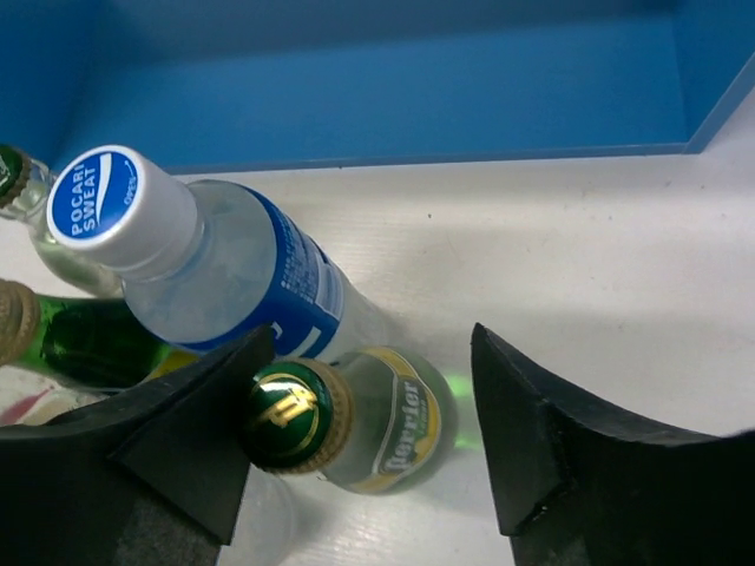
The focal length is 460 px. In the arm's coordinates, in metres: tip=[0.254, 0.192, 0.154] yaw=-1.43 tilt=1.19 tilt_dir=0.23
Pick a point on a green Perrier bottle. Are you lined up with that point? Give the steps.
Green Perrier bottle: pixel (378, 419)
Where the gripper would land if lowered vertically: (391, 351)
Error right in the image ≈ 0.002 m
Error up in the image ≈ -0.024 m
Image right, in the arm's axes = (cos(yaw), sin(yaw)) = (cos(-1.43), sin(-1.43)) = (0.140, -0.990)
Image up, in the arm's axes = (-sin(yaw), cos(yaw)) = (0.990, 0.140)
Move = error right × image right + error up × image up = 0.002 × (0.140, -0.990) + (-0.024) × (0.990, 0.140) = (-0.023, -0.005) m
New position = tip + move = (0.254, 0.192) + (-0.023, -0.005) = (0.231, 0.187) m
Length of the move = √((-0.023)² + (-0.005)²) = 0.024 m
Lined up (within 0.02 m)? 0.024 ≥ 0.02, so no
